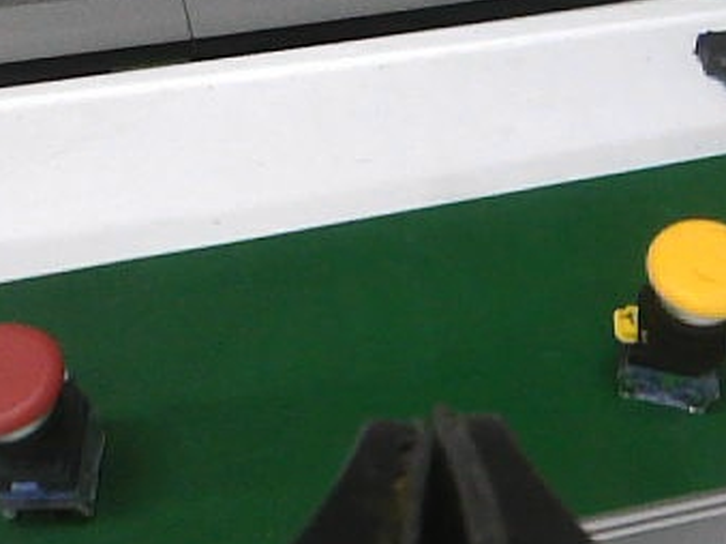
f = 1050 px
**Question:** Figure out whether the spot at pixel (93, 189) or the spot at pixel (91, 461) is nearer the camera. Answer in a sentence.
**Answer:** The spot at pixel (91, 461) is nearer.

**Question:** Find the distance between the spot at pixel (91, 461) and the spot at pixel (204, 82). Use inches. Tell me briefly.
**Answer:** Roughly 11 inches in a straight line.

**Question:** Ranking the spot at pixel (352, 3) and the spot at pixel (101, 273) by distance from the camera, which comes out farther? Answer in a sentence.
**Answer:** It's the spot at pixel (352, 3).

